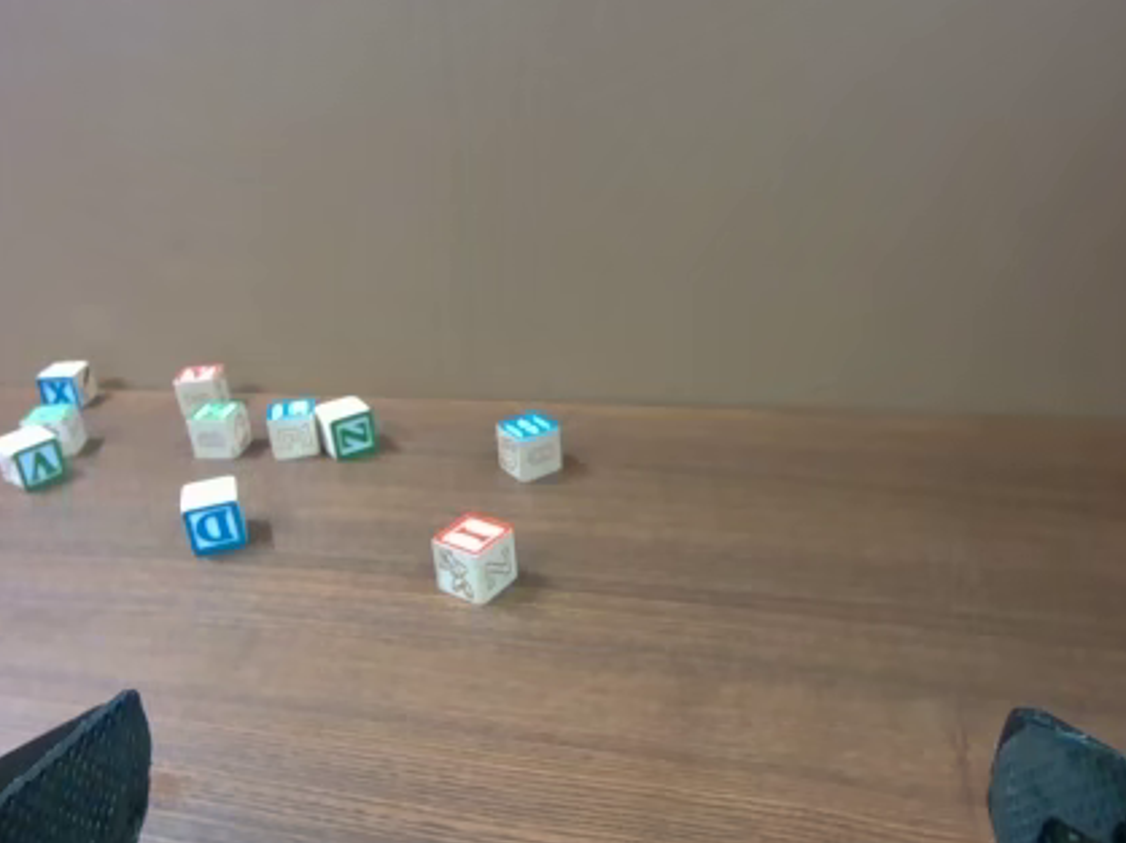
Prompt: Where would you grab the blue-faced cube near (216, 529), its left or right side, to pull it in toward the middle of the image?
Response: right

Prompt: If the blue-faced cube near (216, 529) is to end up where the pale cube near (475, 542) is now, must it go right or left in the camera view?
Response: right

